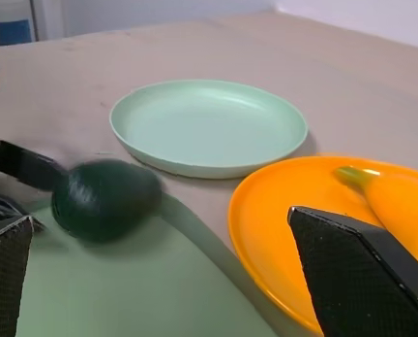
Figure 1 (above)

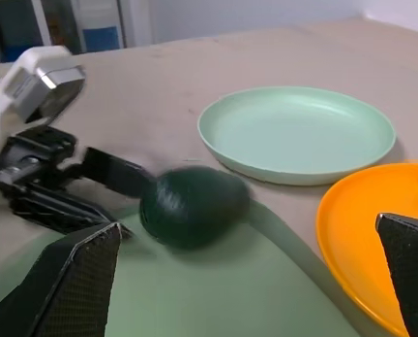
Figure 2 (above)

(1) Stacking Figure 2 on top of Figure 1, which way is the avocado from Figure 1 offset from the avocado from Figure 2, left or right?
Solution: left
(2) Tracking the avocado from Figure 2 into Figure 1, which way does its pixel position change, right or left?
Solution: left
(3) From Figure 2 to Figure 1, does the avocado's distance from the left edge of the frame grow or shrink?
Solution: shrink
